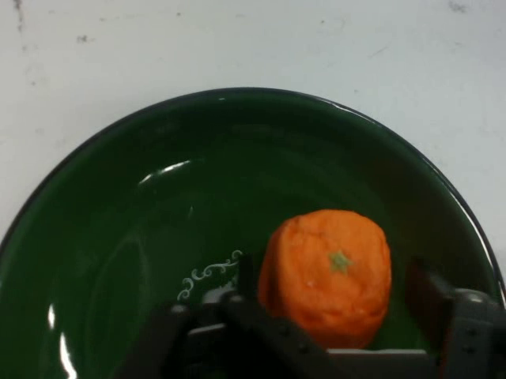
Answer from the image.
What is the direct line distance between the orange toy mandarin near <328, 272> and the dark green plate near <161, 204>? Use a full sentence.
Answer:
The orange toy mandarin near <328, 272> and the dark green plate near <161, 204> are 0.100m apart.
